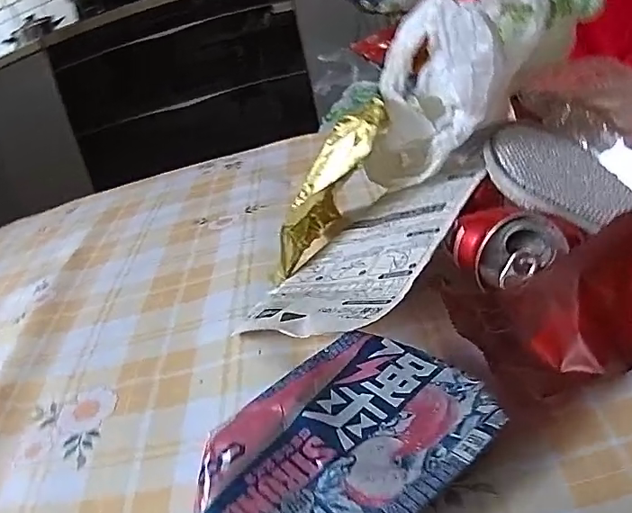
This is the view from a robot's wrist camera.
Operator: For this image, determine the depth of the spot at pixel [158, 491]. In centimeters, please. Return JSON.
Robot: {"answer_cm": 22.0}
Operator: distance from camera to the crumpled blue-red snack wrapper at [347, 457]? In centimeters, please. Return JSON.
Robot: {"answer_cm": 19.0}
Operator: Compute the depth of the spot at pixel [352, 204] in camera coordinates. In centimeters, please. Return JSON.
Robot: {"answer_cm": 37.1}
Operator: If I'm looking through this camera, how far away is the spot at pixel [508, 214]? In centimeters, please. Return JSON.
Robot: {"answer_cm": 26.8}
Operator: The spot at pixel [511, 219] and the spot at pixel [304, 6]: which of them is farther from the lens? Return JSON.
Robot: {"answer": "spot at pixel [304, 6]"}
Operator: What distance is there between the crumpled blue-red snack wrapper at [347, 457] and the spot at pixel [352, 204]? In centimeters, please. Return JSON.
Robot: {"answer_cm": 21.0}
